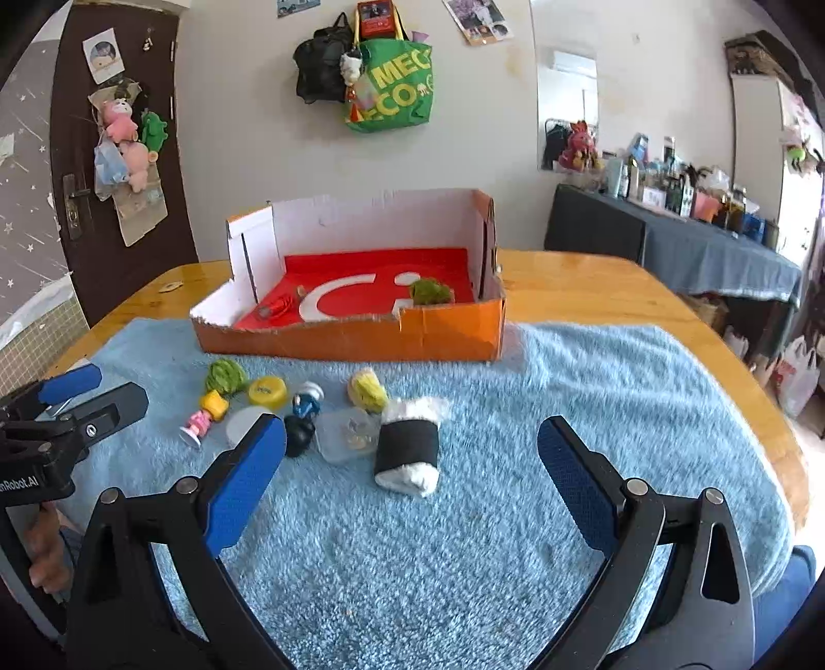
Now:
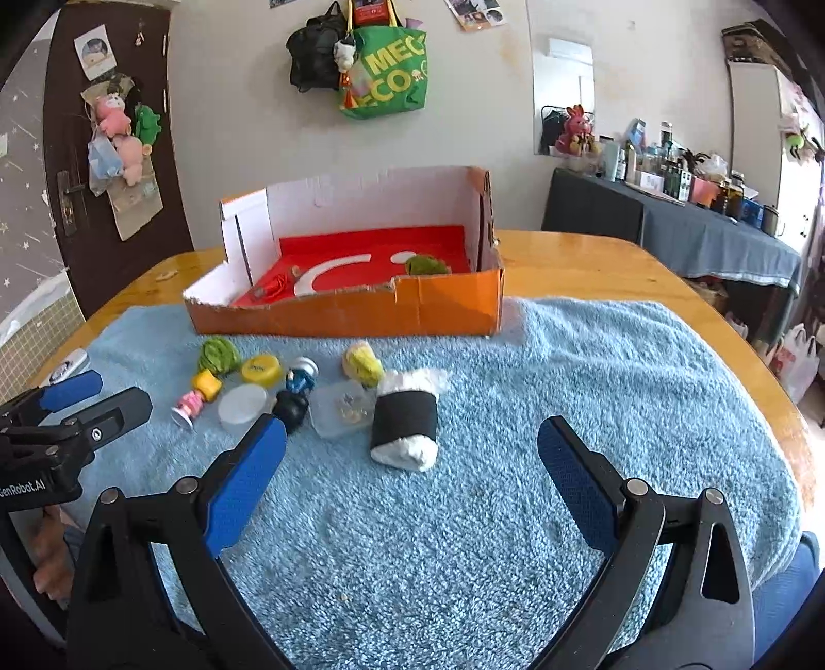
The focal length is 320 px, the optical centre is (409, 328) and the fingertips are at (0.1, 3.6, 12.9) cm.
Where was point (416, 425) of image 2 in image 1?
[418, 451]
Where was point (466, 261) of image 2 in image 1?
[469, 284]
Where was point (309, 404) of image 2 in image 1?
[315, 429]
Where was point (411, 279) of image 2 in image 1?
[416, 310]
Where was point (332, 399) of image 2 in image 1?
[338, 425]
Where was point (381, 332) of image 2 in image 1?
[385, 357]
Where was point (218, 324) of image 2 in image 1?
[224, 344]
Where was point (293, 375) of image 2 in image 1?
[299, 400]
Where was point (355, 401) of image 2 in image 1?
[360, 427]
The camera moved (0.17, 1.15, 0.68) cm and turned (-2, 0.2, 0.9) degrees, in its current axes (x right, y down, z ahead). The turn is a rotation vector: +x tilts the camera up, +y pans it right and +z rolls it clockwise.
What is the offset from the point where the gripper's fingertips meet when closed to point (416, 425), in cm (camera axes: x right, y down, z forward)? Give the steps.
Match in image 1: (418, 451)
Lens distortion: too large to triangulate
Depth by eye ~ 15.1 cm
Right of the camera = (x - centre x) * depth / focal length = (416 - 409) * 15.1 / 320 = 0.3 cm
Down from the camera = (y - centre y) * depth / focal length = (425 - 328) * 15.1 / 320 = 4.6 cm
From the fingertips = (right, down, depth) - fingertips = (0.3, 4.6, 15.1) - (0.1, 3.6, 12.9) = (0.2, 1.0, 2.2) cm
Between the fingers? no
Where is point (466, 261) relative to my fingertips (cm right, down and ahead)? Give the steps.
Match in image 1: (469, 284)
Lens distortion: too large to triangulate
Depth by eye ~ 36.1 cm
Right of the camera ~ 6.6 cm
Down from the camera ~ -7.8 cm
From the fingertips = (right, down, depth) - fingertips = (6.6, -7.8, 36.1) - (0.1, 3.6, 12.9) = (6.5, -11.4, 23.2) cm
Between the fingers? no
